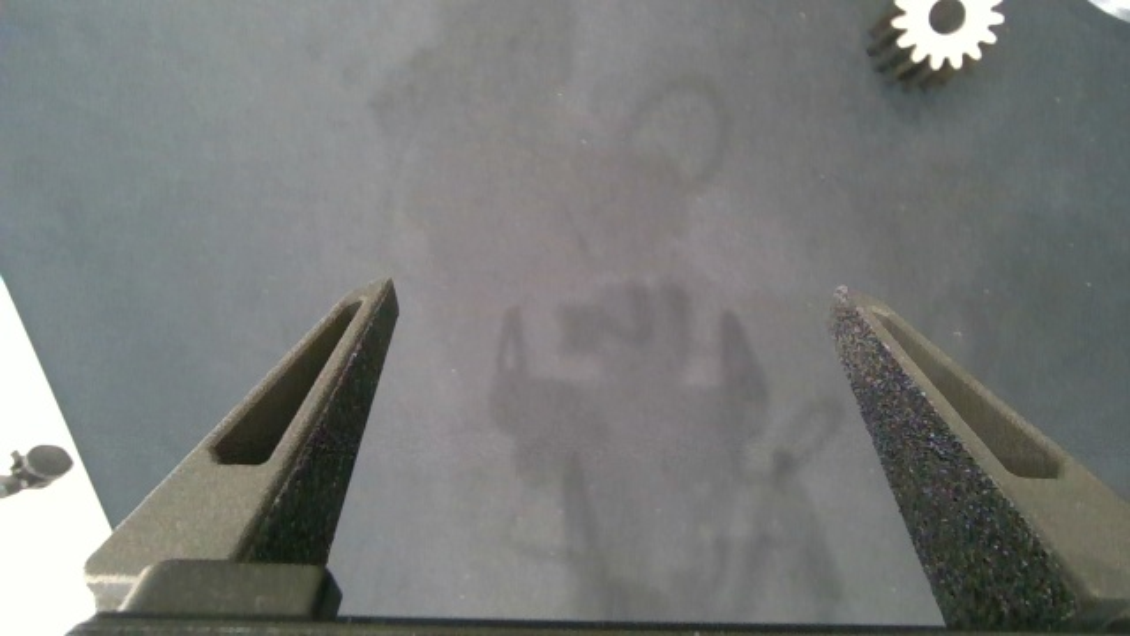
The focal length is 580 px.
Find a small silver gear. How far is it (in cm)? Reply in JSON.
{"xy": [936, 32], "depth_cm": 23.7}
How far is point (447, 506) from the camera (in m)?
0.289
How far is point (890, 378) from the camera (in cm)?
10.1
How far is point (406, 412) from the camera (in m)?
0.287
